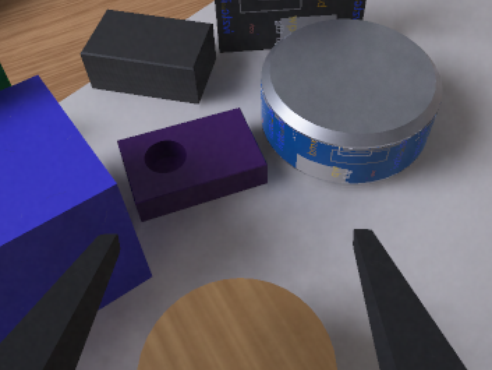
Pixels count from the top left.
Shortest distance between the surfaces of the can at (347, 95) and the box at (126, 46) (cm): 3.4
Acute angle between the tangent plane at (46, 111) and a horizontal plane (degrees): 0
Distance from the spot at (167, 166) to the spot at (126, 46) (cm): 6.7
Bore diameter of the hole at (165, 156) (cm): 1.9
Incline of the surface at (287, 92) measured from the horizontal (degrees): 0
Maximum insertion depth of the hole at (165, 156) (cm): 1.2
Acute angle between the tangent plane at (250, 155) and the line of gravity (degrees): 90
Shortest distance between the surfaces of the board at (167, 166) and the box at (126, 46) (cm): 2.2
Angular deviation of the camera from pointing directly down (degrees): 36
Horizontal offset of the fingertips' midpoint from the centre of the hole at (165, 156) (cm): 9.2
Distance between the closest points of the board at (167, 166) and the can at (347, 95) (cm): 0.8
